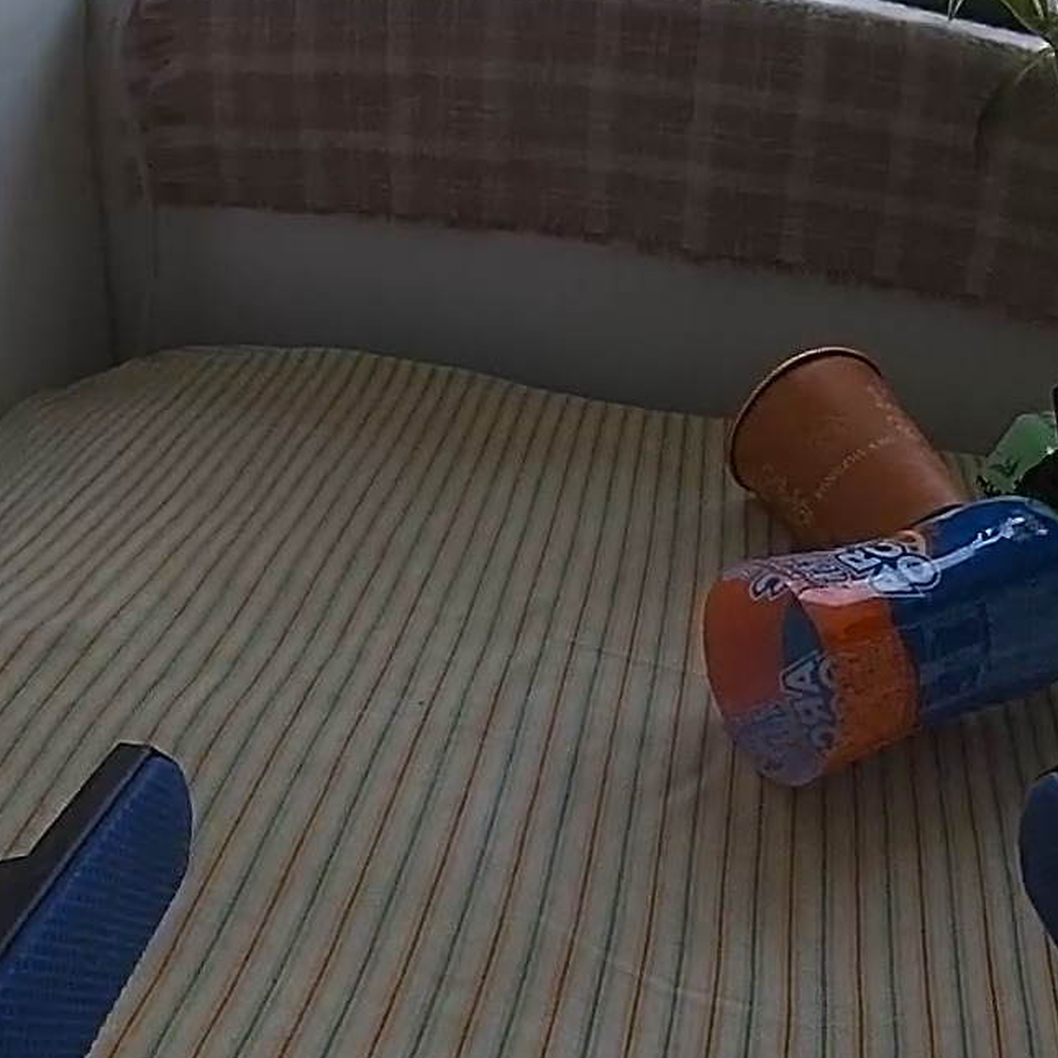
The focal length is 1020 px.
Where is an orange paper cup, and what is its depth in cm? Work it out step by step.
Location: (824, 442)
Endpoints: (767, 508), (902, 411)
Apparent size = √((902 - 767)² + (508 - 411)²) = 166 px
Actual size ≈ 6.1 cm
Distance from the camera = focal length × actual size / apparent size = 1020 × 6.1 / 166 = 37.5 cm
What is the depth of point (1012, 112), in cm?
42.6
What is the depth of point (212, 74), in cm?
45.7
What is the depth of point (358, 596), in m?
0.336
